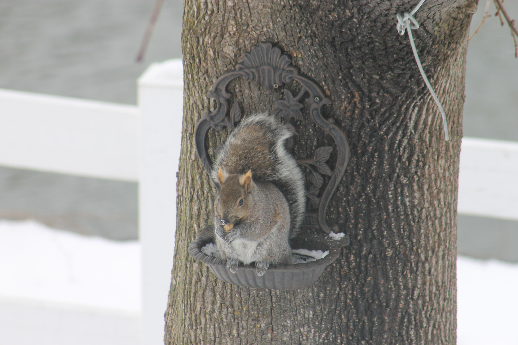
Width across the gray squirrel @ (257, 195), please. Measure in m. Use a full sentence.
For the gray squirrel @ (257, 195), the width is 0.120 m.
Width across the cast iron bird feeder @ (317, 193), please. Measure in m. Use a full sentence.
For the cast iron bird feeder @ (317, 193), the width is 0.191 m.
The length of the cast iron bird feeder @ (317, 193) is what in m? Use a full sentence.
The real-world length of the cast iron bird feeder @ (317, 193) comes to approximately 0.345 m.
